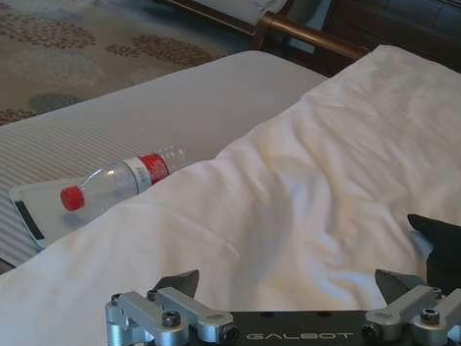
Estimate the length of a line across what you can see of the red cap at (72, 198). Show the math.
True span ≈ 3.1 cm
Edges: (68, 187), (76, 209)
Apparent span = sqrt((76 - 68)^2 + (209 - 187)^2) = 23 px
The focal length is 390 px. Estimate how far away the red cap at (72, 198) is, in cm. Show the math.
Depth = focal length * true span / apparent span = 390 * 3.1 / 23 = 52.6 cm
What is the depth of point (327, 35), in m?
1.591
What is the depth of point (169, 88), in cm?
99.8
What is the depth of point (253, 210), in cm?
34.8
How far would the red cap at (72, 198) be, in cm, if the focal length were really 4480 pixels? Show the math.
Depth = focal length * true span / apparent span = 4480 * 3.1 / 23 = 603.8 cm
